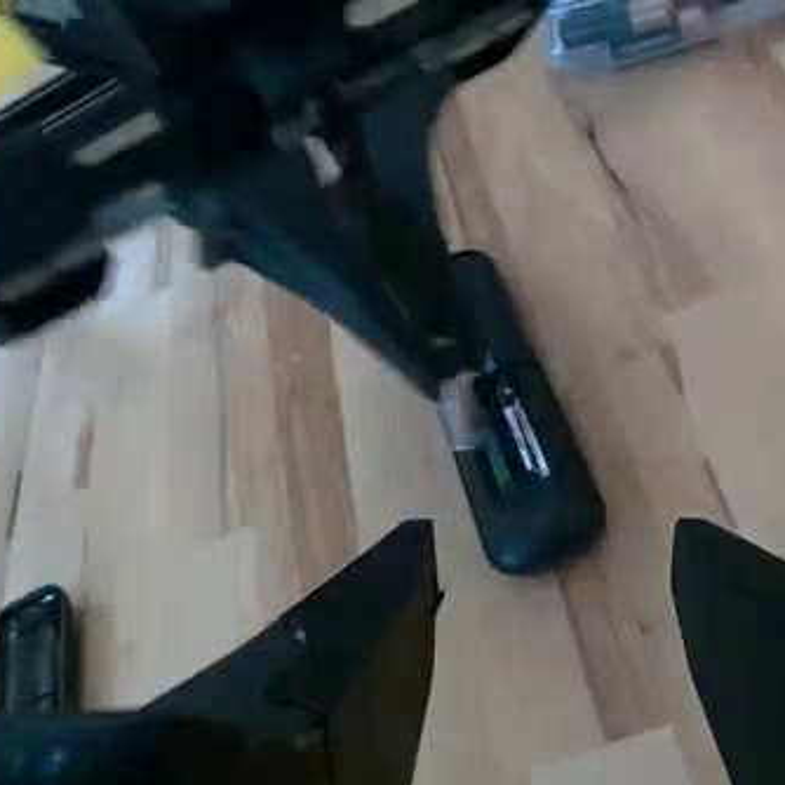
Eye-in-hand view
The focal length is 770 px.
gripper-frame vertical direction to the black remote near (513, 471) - Down.
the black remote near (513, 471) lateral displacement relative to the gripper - 0.3 cm left.
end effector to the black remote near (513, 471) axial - 13.4 cm.
